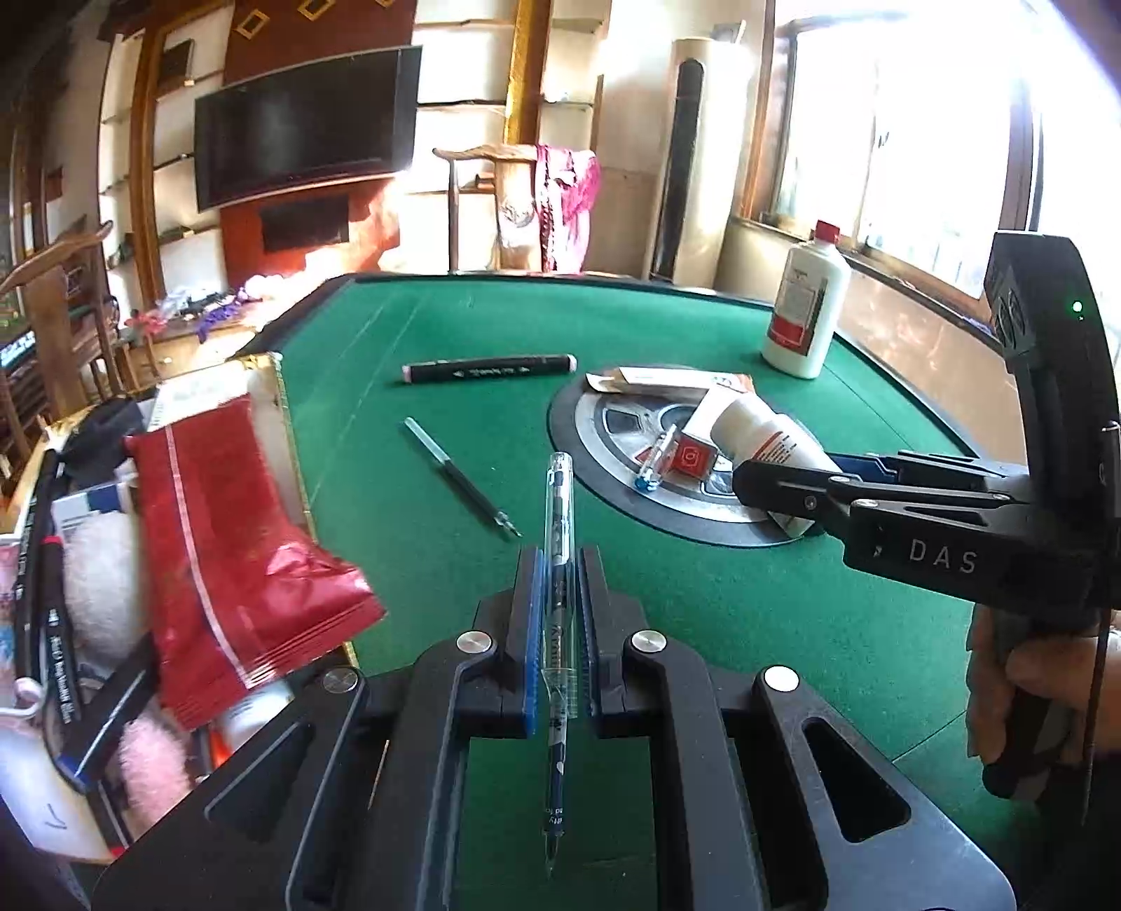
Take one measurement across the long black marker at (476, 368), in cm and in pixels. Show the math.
Real size ≈ 14.8 cm
Opposite edges: (402, 373), (576, 362)
Size in the image = √((576 − 402)² + (373 − 362)²) = 174 px
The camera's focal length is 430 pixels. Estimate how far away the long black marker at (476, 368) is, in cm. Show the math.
Depth = focal length × real size ÷ size in the image = 430 × 14.8 ÷ 174 = 36.6 cm
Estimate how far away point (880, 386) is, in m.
0.47
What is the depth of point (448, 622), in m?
0.18
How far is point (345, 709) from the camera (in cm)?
5.6
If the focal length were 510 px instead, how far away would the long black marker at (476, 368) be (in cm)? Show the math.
Depth = focal length × real size ÷ size in the image = 510 × 14.8 ÷ 174 = 43.4 cm
